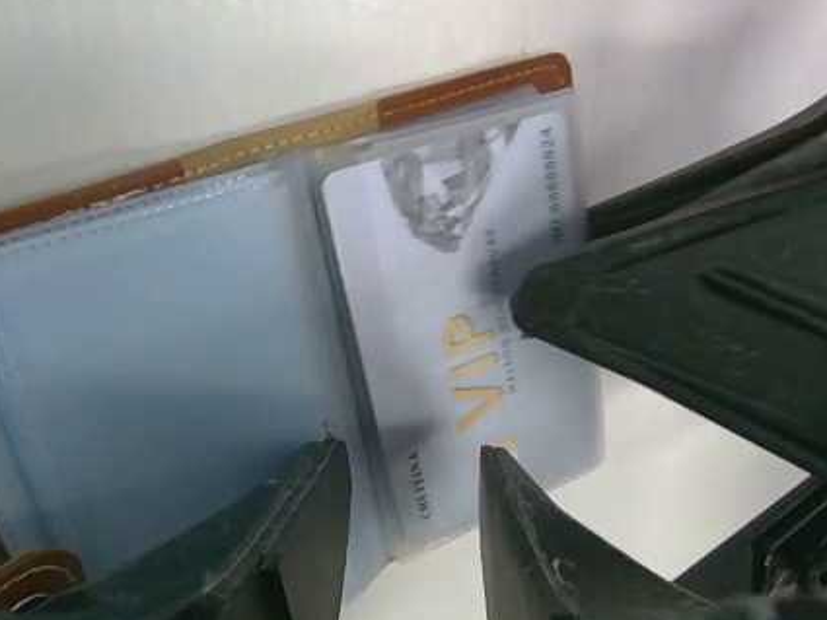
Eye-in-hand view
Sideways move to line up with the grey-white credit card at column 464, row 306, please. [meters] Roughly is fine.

Best guess: 0.01 m to the right.

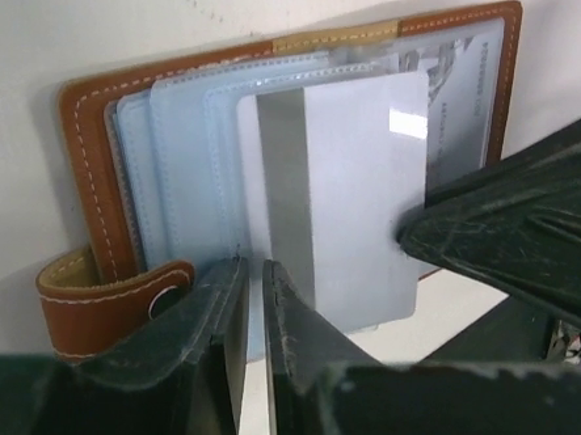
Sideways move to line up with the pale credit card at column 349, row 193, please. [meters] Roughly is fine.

Best guess: 0.03 m to the right.

